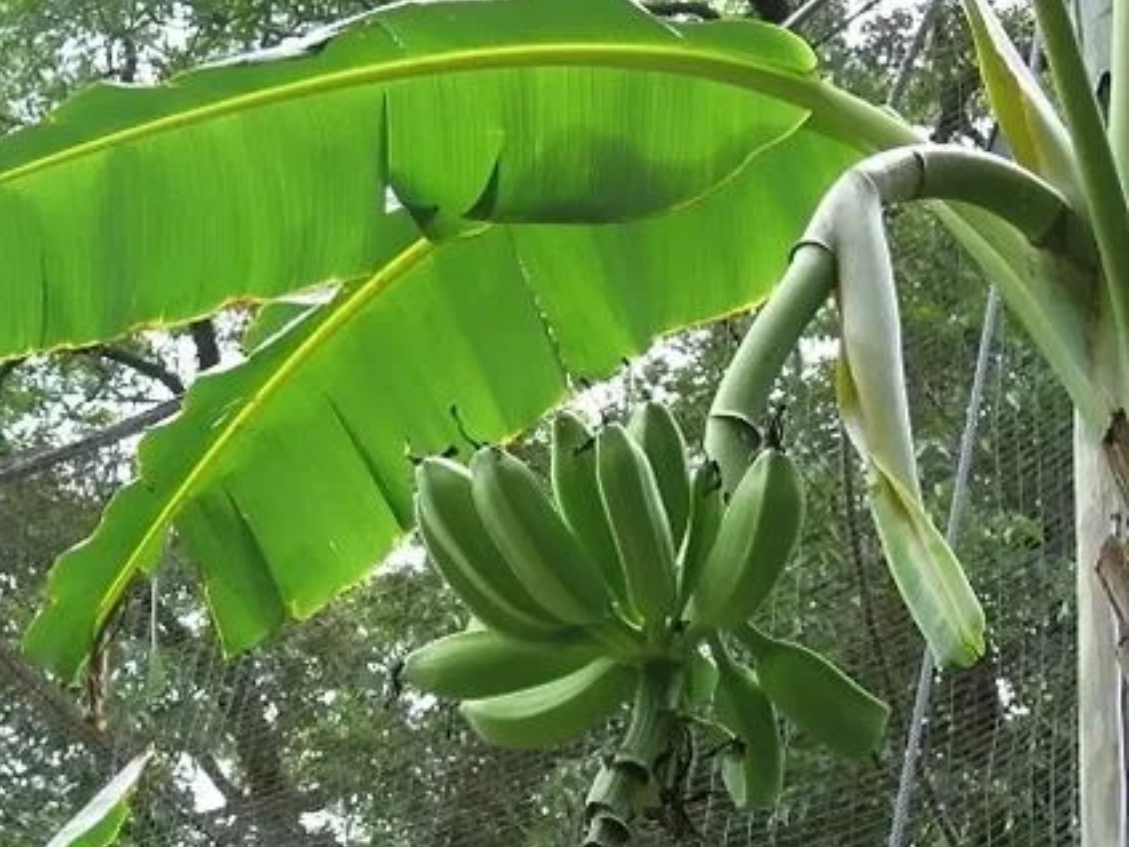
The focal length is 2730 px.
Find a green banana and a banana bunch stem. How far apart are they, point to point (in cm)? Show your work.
Green banana: pixel (493, 664), depth ≈ 180.4 cm
Banana bunch stem: pixel (834, 270), depth ≈ 175.9 cm
Offset across the image ≈ 33.7 cm
Depth offset = 180.4 - 175.9 = 4.5 cm
Straight-line distance = √(offset across the image² + depth offset²) = √(33.7² + 4.5²) = 34.0 cm
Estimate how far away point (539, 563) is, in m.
1.747
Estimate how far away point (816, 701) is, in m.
1.747
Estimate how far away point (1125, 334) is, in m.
1.941
